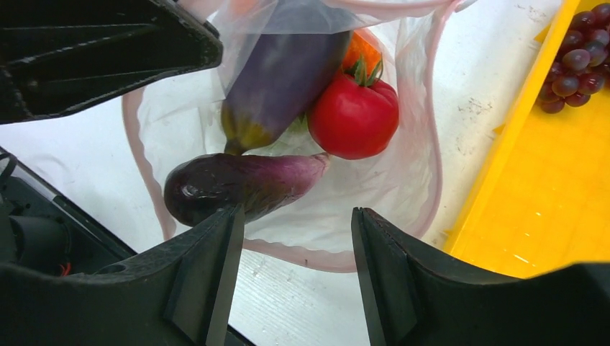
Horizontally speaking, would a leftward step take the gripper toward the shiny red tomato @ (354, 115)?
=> No
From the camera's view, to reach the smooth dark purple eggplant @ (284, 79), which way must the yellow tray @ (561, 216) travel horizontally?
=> Left
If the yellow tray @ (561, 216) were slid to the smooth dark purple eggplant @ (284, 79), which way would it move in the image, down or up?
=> Up
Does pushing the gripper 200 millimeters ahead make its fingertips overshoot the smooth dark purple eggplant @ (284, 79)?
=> Yes
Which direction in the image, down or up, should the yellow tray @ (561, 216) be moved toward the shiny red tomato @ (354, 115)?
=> Up
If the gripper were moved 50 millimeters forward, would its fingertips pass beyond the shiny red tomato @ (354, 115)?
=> No
